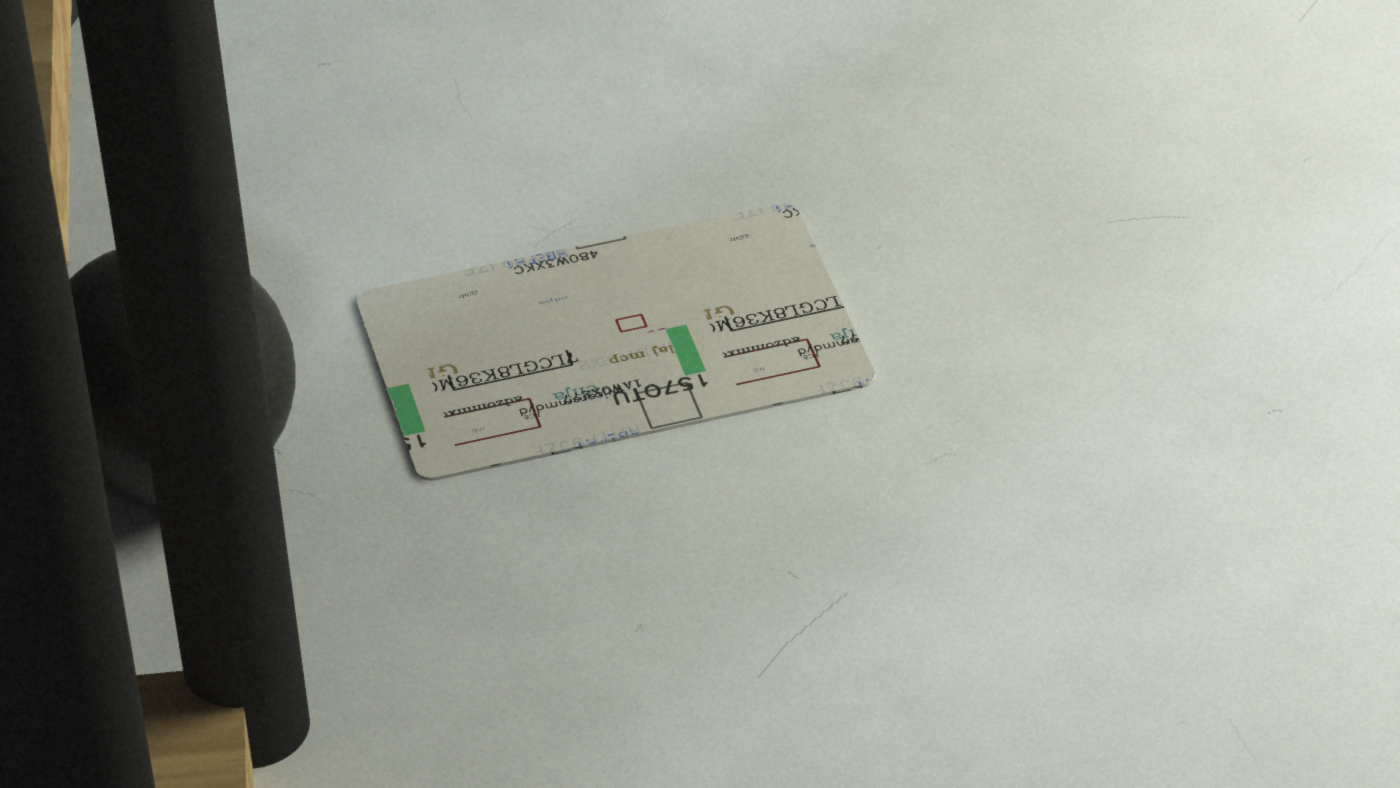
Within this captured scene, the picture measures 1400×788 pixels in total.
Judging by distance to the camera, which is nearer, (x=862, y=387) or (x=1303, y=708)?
(x=1303, y=708)

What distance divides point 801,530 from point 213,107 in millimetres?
168

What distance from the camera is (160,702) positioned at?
73.9 centimetres

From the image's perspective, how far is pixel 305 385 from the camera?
81.9 centimetres

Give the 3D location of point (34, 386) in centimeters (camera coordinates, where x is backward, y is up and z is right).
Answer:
(-37.2, 0.1, -5.5)

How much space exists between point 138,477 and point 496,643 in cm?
6.8

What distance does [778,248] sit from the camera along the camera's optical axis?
84.2 centimetres

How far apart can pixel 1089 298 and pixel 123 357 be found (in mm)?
183

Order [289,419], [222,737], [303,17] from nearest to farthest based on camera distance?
[222,737], [289,419], [303,17]

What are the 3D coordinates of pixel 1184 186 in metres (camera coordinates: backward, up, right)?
(-0.853, 0.040, 0.092)

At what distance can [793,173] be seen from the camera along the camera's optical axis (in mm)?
859

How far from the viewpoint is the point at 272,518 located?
0.72m

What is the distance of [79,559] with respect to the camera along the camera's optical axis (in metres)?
0.39

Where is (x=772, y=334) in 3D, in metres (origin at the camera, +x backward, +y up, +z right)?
(-0.824, 0.011, 0.013)

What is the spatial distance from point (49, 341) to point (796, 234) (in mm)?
479

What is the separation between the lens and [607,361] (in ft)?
2.69

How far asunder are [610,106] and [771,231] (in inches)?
2.01

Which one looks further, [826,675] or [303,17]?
[303,17]

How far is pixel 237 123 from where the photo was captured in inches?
34.52

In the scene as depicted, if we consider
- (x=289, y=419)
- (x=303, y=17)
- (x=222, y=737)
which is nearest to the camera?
(x=222, y=737)

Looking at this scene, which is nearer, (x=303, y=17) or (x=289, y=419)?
(x=289, y=419)

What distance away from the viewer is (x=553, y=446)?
80.3 cm

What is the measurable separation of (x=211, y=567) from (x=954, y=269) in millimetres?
182
